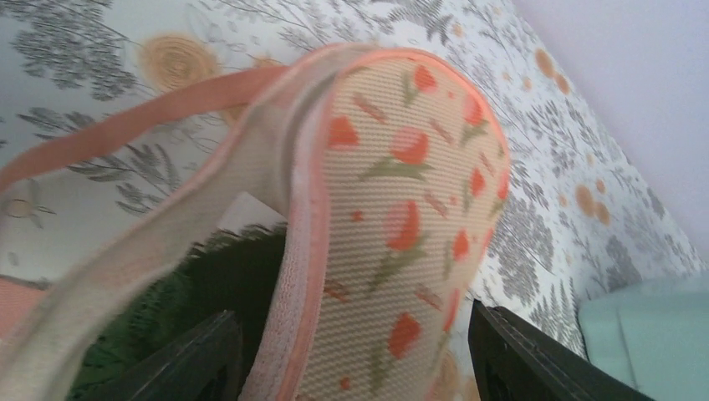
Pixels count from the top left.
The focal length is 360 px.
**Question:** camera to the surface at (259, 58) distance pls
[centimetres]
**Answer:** 23.3 cm

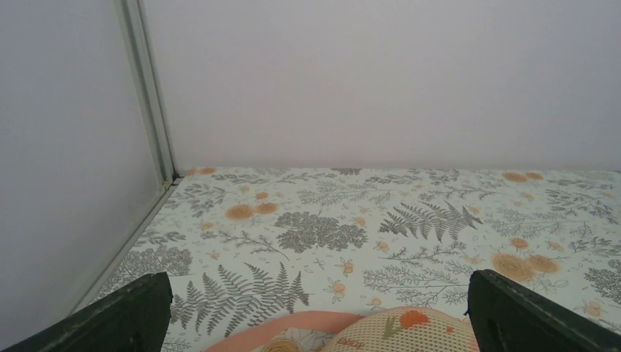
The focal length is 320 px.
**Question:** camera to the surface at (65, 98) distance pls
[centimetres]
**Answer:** 35.5 cm

